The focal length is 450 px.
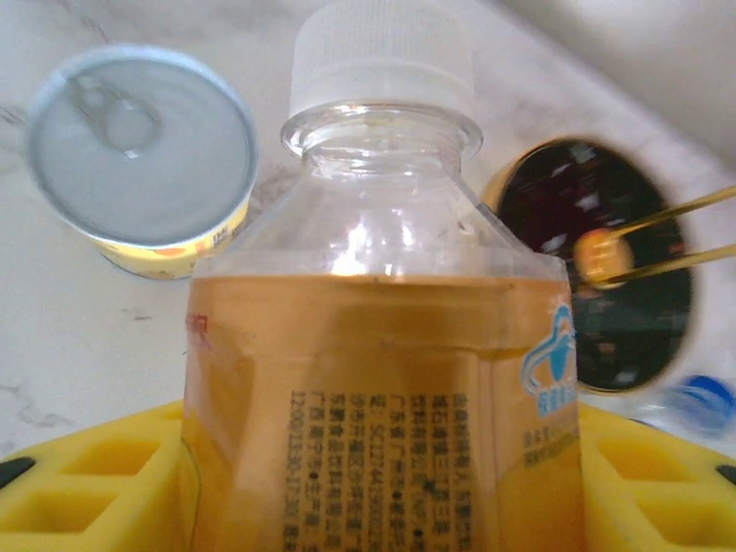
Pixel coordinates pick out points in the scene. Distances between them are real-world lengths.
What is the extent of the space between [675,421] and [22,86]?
0.392 m

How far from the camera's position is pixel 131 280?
7.98 inches

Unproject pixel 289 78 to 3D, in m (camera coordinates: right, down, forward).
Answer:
(-0.042, -0.107, 0.246)

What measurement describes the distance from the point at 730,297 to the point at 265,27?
35.9 cm

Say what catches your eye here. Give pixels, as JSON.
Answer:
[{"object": "clear bottle", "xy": [381, 345]}]

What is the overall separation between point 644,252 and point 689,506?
0.846 feet

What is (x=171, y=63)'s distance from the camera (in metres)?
0.165

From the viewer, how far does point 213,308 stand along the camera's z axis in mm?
62

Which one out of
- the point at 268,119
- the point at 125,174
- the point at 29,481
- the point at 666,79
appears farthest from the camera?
the point at 666,79

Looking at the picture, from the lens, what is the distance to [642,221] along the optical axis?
0.792ft

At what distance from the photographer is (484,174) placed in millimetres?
273

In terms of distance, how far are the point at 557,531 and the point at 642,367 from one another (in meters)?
0.244

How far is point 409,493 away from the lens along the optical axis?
0.168ft

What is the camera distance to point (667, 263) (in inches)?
8.46

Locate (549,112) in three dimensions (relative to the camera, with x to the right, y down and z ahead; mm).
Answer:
(122, -108, 299)

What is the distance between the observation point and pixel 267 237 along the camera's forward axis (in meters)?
0.066

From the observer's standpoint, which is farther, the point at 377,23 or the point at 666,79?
the point at 666,79

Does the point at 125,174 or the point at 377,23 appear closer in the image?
the point at 377,23
